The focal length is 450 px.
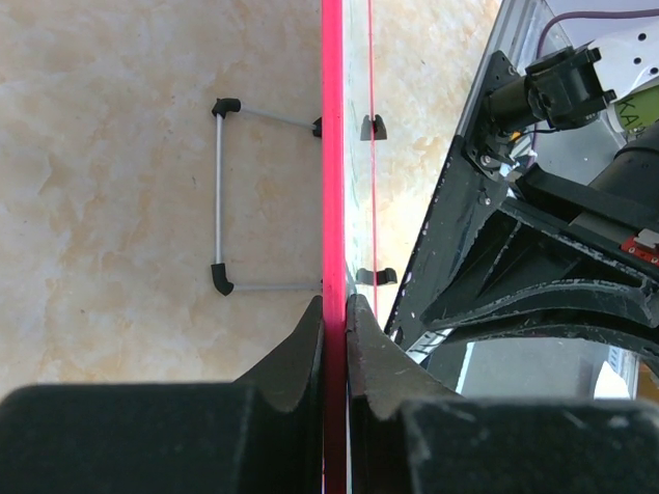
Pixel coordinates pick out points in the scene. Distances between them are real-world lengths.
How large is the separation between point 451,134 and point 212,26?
0.314 meters

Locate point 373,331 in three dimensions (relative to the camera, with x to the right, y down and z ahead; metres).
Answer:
(0.011, 0.021, 0.112)

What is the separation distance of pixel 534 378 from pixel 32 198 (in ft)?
1.944

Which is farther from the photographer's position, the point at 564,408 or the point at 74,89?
the point at 74,89

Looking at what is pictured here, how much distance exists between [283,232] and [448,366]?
0.799 ft

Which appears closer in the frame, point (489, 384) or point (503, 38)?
point (489, 384)

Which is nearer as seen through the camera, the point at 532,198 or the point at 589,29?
the point at 532,198

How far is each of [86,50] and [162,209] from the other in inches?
4.69

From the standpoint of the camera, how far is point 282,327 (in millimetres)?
377

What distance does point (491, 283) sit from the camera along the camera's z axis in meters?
0.241

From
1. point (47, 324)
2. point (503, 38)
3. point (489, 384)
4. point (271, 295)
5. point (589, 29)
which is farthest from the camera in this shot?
point (589, 29)

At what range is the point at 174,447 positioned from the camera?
0.103 feet

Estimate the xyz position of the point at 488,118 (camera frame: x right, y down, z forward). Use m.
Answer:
(0.209, -0.169, 0.585)

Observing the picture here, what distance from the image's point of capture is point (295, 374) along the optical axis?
85 mm

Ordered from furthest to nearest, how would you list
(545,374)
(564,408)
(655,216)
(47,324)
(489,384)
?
(545,374), (489,384), (47,324), (655,216), (564,408)

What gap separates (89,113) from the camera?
307 millimetres

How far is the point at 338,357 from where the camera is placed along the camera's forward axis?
0.371ft

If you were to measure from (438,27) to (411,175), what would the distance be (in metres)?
0.216

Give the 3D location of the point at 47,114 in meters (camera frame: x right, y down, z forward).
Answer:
(-0.183, -0.086, 0.292)

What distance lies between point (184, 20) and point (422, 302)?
0.349 metres

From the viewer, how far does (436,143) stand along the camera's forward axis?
1.753ft

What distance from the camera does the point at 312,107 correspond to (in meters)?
0.425

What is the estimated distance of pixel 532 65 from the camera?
0.524 meters
